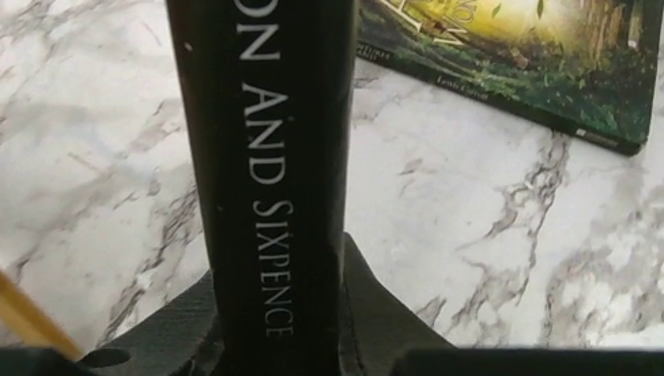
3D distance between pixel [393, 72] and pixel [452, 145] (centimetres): 5
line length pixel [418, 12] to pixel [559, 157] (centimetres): 11
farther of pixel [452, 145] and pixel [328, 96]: pixel [452, 145]
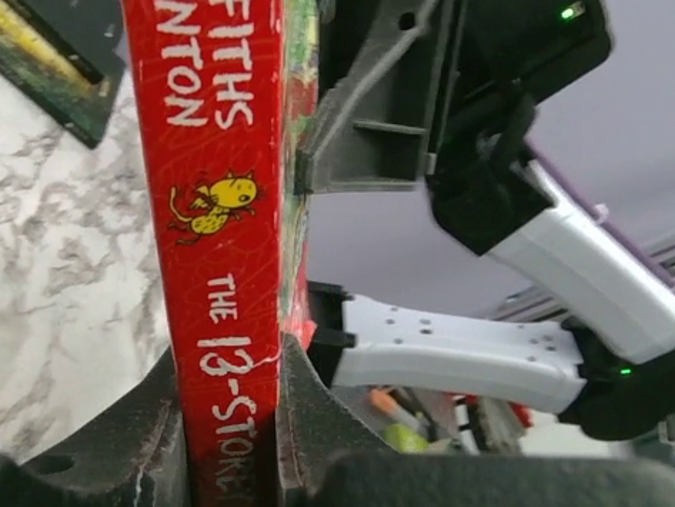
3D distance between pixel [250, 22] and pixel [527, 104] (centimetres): 31
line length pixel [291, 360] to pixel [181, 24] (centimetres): 7
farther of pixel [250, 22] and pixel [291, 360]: pixel [291, 360]
